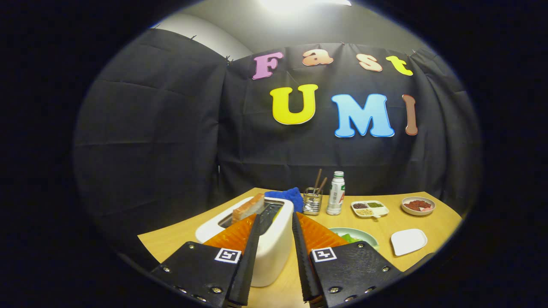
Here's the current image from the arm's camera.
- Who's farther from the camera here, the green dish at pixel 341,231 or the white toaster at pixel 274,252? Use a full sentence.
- Between the green dish at pixel 341,231 and the white toaster at pixel 274,252, the greater distance from the camera belongs to the green dish.
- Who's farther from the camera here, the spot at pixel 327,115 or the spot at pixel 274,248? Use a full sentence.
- Between the spot at pixel 327,115 and the spot at pixel 274,248, the greater distance from the camera belongs to the spot at pixel 327,115.
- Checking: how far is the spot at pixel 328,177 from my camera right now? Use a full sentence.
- The range from the camera to the spot at pixel 328,177 is 28.8 in.
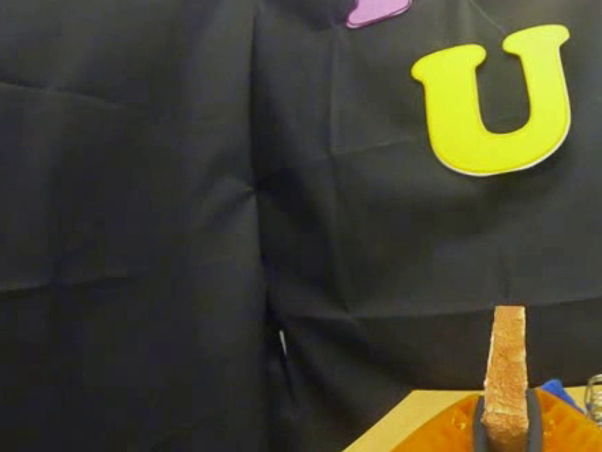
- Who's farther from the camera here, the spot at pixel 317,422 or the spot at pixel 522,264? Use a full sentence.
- Between the spot at pixel 317,422 and the spot at pixel 522,264, the greater distance from the camera belongs to the spot at pixel 317,422.
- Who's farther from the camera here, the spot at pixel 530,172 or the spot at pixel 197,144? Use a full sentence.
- Between the spot at pixel 530,172 and the spot at pixel 197,144, the greater distance from the camera belongs to the spot at pixel 197,144.
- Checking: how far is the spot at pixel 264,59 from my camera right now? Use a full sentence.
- The range from the camera to the spot at pixel 264,59 is 42.2 in.
